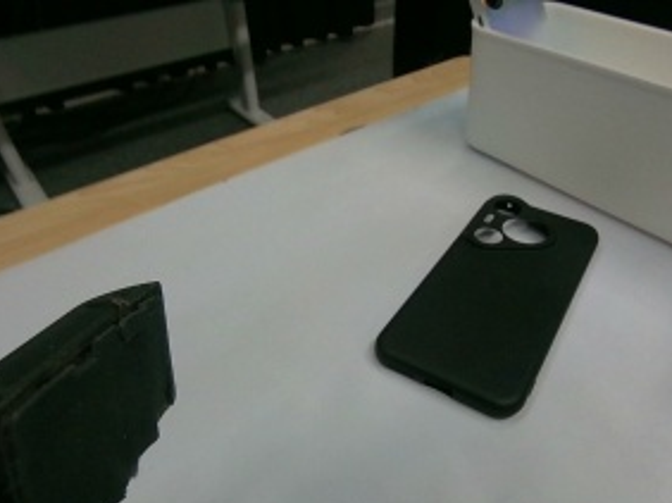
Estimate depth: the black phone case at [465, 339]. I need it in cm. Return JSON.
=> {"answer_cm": 25.9}
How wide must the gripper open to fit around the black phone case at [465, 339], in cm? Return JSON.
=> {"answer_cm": 7.5}
